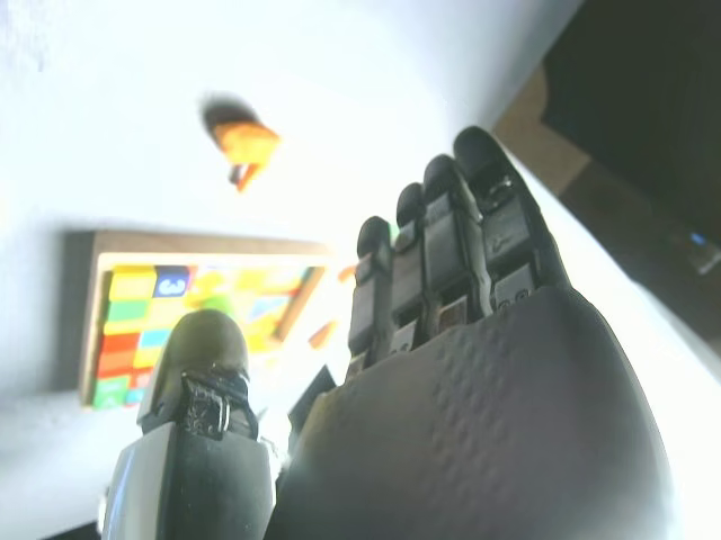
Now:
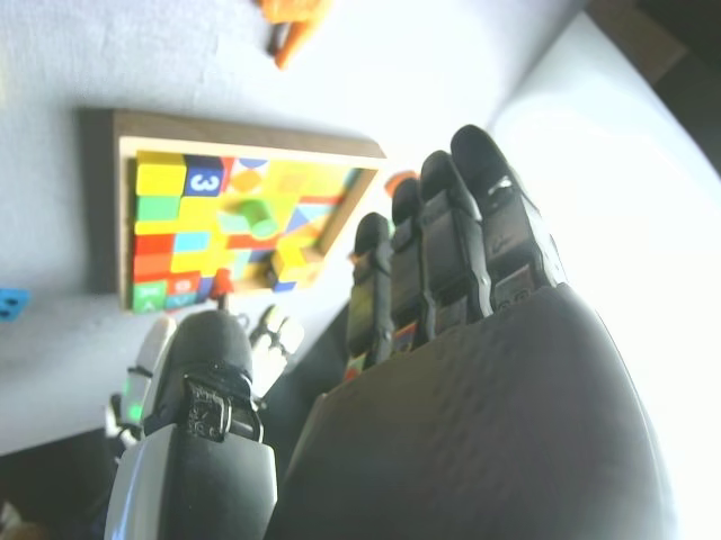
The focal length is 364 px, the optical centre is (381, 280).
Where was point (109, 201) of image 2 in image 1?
[82, 305]
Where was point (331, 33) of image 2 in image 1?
[283, 167]
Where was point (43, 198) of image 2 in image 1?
[21, 305]
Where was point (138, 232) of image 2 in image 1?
[106, 332]
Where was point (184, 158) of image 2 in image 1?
[155, 267]
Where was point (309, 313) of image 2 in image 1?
[271, 399]
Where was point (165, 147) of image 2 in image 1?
[138, 260]
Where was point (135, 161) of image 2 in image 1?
[111, 272]
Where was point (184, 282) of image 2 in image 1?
[145, 376]
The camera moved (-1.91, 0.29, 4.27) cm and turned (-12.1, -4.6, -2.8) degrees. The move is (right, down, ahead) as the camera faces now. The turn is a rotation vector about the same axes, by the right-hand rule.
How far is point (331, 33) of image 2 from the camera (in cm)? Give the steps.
In image 1: (283, 167)
Lens distortion: small
With the camera's turn undone = (283, 167) rotated by (12.1, 4.6, 2.8) degrees = (314, 74)
Shift in y = 74 - 33 = 41 px
Pixels from centre = 74 - 280 = -206 px
Depth = (focal length × move down - pixels from centre × move ahead) / shift = (364 × 0.29 - (-206) × 4.27) / 41 = (105.56 - (-879.62)) / 41 = 985.18 / 41 = 24.0 cm
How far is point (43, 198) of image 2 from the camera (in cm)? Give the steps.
In image 1: (21, 305)
Lens distortion: too large to triangulate
Depth by eye ≈ 23.3 cm
